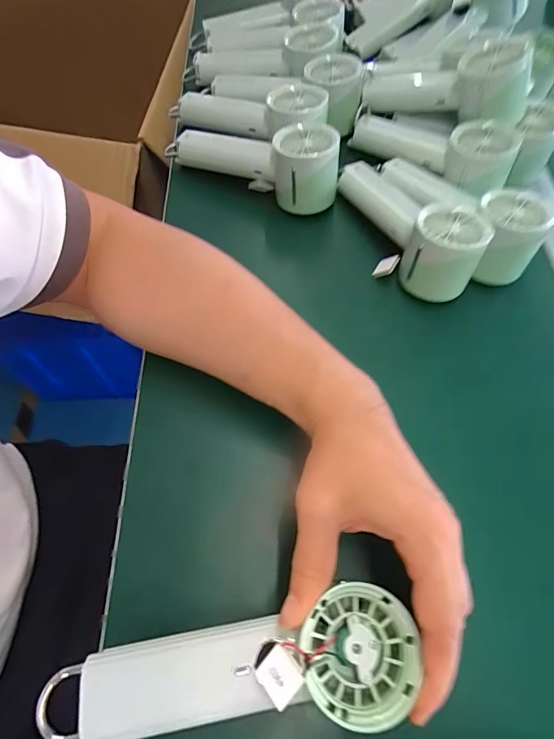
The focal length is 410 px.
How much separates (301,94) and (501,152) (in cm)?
20.2

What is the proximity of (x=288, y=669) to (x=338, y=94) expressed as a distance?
0.510 metres

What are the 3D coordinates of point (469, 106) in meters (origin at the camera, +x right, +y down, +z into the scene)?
(0.191, -0.261, 0.404)

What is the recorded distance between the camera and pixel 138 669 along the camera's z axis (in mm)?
218

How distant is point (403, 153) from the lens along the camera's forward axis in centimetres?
43.8

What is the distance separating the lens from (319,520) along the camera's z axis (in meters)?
0.218

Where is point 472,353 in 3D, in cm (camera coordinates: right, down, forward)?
(19.6, -1.6, 40.8)

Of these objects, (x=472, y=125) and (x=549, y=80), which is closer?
(x=472, y=125)

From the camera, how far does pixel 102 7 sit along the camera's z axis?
0.722 meters

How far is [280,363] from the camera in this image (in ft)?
0.873

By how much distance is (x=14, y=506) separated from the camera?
30.6 cm

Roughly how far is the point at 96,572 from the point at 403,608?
1.378 feet

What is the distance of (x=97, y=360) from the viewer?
91.0cm

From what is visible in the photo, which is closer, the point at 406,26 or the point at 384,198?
the point at 384,198

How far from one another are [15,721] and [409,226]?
53.7 cm

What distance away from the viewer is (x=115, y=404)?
1149mm

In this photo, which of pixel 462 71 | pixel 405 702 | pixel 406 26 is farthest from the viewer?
pixel 406 26

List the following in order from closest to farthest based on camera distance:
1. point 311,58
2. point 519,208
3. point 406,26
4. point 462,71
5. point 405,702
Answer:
point 405,702 → point 519,208 → point 462,71 → point 311,58 → point 406,26

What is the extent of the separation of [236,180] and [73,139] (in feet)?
0.780

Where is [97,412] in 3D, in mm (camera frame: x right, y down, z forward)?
(-508, 123, 1149)

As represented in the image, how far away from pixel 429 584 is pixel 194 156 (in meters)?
0.440

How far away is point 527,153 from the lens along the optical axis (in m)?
0.421

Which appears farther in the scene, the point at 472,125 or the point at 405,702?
the point at 472,125
